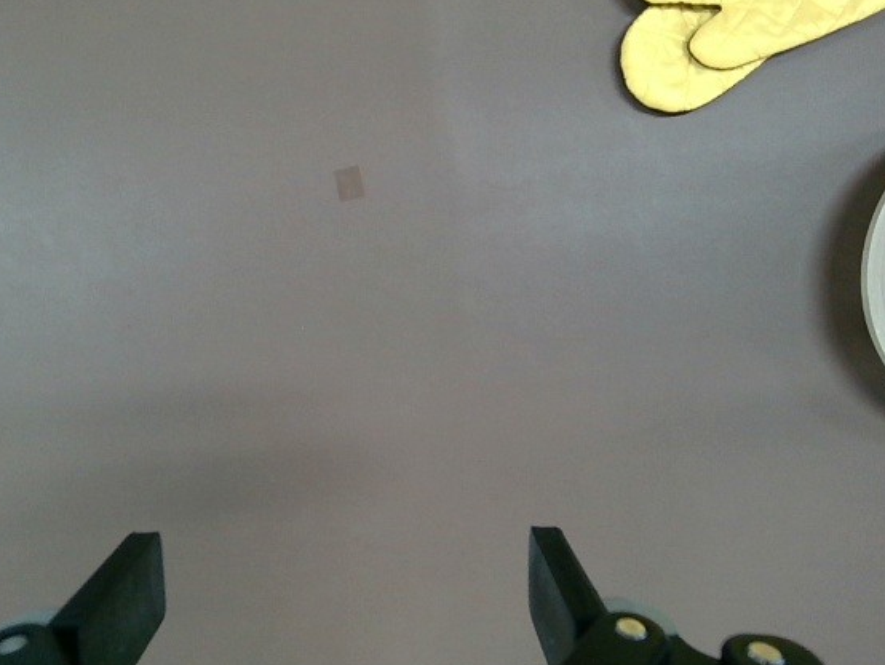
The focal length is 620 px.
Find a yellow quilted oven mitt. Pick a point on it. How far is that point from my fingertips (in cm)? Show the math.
Where the fingertips would meet: pixel (349, 541), depth ≈ 16.4 cm
Yellow quilted oven mitt: pixel (665, 77), depth ≈ 55.3 cm
Forward = object depth - fingertip depth = 55.3 - 16.4 = 38.9 cm
Right of the fingertips ≈ 25.9 cm
Down from the fingertips ≈ -26.9 cm
Total distance = √(forward² + right² + down²) = √(38.9² + 25.9² + (-26.9)²) = 53.9 cm
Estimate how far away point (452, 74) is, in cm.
57.4
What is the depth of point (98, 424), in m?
0.602
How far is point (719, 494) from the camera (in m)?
0.588
